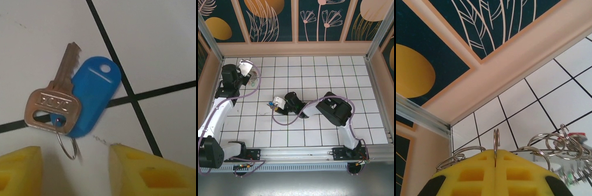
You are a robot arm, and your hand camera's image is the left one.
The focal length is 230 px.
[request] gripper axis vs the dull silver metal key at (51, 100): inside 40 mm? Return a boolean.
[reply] True
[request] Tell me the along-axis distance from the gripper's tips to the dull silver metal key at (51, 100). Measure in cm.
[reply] About 2.5 cm, forward only.
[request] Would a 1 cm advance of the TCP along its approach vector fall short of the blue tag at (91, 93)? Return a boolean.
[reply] True
